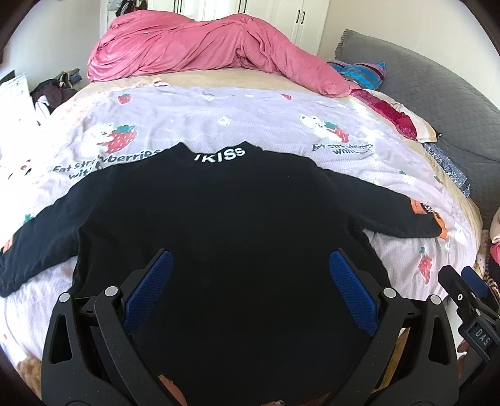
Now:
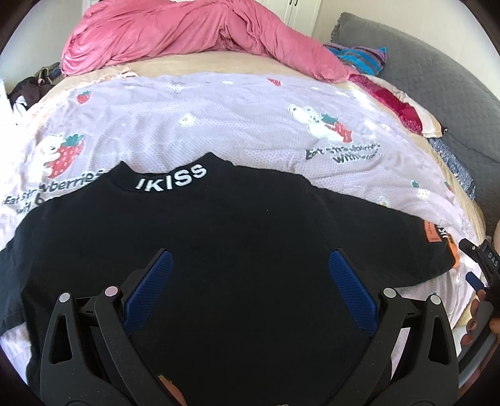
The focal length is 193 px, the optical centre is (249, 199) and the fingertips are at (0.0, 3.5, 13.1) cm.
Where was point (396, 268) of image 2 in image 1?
[385, 224]
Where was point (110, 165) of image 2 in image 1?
[166, 146]
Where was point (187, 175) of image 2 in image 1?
[233, 152]
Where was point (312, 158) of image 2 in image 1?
[317, 150]
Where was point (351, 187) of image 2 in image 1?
[346, 169]
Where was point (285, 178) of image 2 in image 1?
[300, 160]
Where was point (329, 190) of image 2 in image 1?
[330, 170]
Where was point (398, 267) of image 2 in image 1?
[388, 223]
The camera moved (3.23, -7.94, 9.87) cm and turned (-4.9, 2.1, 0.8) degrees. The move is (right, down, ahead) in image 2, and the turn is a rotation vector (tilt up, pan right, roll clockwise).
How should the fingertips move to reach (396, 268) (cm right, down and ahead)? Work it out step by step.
Same point in image 1: (385, 224)
Lens distortion: too large to triangulate
Depth by eye ≈ 19.1 cm
Right of the camera ≈ 19.7 cm
Down from the camera ≈ 9.3 cm
Offset = (right, down, depth) - fingertips = (19.7, 9.3, 19.1) - (0.0, 3.5, 13.1) = (19.7, 5.8, 6.0) cm
Between the fingers? no
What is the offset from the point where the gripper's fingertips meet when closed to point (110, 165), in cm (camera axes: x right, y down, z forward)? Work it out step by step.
Same point in image 1: (166, 146)
Lens distortion: too large to triangulate
Depth by eye ≈ 23.3 cm
Right of the camera ≈ -21.2 cm
Down from the camera ≈ -5.1 cm
Offset = (right, down, depth) - fingertips = (-21.2, -5.1, 23.3) - (0.0, 3.5, 13.1) = (-21.2, -8.6, 10.2) cm
Between the fingers? no
